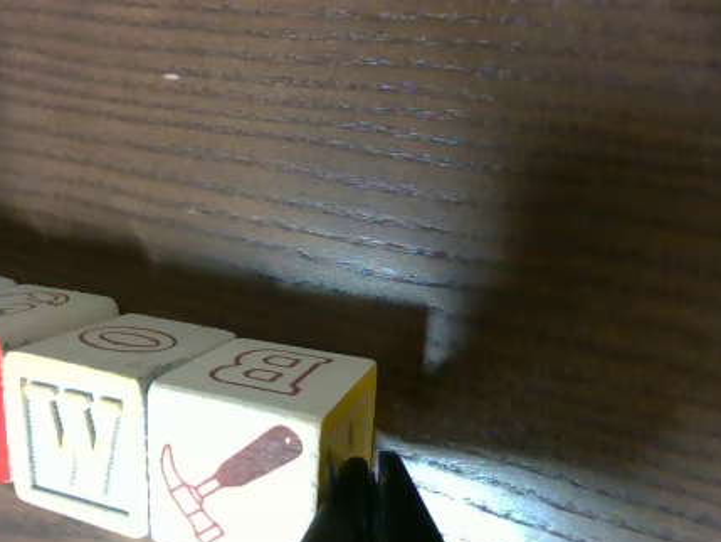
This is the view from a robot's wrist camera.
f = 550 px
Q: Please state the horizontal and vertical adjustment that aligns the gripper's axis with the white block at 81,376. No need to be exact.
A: left by 45 mm, up by 23 mm
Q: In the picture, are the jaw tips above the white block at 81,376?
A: no
